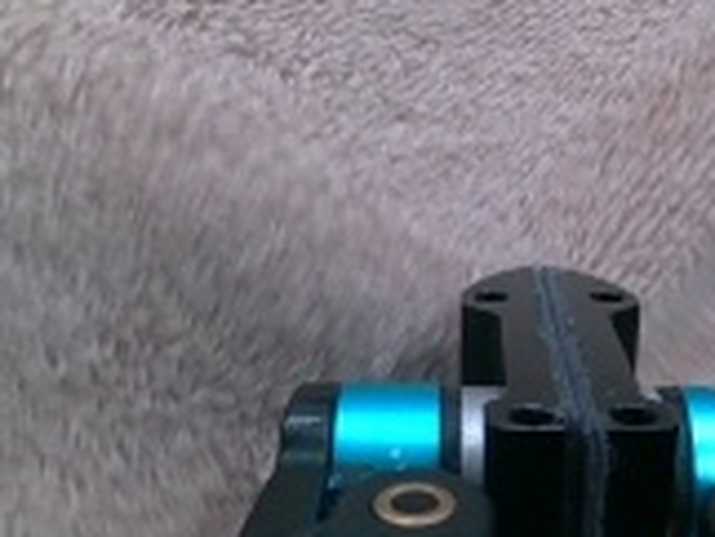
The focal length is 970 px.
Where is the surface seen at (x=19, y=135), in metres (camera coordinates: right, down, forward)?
(-0.037, -0.014, 0.110)

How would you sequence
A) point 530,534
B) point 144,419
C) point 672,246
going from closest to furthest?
point 530,534 → point 144,419 → point 672,246

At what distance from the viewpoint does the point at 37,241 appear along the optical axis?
104mm

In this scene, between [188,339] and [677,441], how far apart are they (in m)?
0.052

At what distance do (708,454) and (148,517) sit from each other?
5.3 cm

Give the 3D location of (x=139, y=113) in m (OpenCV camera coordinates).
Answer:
(-0.025, -0.018, 0.118)

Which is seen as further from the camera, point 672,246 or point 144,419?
point 672,246

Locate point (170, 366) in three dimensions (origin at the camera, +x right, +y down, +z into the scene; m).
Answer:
(-0.019, 0.010, 0.102)

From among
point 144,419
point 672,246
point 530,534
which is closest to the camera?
point 530,534

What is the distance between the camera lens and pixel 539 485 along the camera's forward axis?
0.245 feet

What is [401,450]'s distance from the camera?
81 millimetres

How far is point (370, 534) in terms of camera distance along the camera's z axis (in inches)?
2.61

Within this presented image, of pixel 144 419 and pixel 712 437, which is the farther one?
pixel 144 419

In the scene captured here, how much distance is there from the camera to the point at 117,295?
0.341 ft

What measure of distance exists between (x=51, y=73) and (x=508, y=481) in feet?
0.246

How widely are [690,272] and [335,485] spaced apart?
0.065 meters

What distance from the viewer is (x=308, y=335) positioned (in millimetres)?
106

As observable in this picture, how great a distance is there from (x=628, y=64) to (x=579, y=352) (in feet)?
0.246

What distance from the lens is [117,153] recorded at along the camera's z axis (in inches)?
4.43

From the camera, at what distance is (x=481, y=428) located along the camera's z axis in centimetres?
8.0

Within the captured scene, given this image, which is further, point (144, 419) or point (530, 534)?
point (144, 419)

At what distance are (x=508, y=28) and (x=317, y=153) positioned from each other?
4.6 cm

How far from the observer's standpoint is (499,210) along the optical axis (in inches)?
4.97
